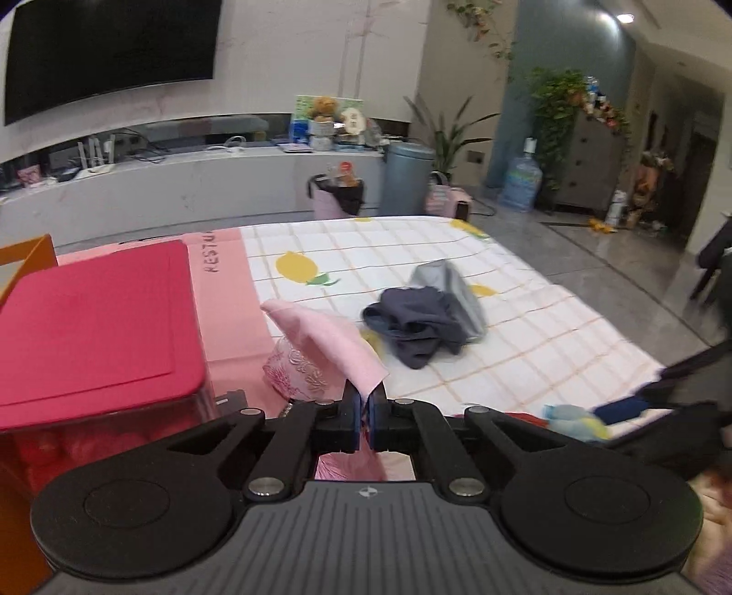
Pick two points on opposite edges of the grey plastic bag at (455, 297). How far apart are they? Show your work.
Real size: about 9.5 cm
Edges: (420, 264), (487, 327)
Apparent size = sqrt((487 - 420)^2 + (327 - 264)^2) = 92 px
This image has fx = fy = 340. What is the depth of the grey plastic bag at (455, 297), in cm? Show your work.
Depth = focal length * real size / apparent size = 340 * 9.5 / 92 = 35.1 cm
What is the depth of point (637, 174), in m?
3.216
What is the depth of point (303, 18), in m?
1.246
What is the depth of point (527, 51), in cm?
177.5
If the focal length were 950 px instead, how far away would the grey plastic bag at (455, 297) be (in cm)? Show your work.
Depth = focal length * real size / apparent size = 950 * 9.5 / 92 = 98.1 cm
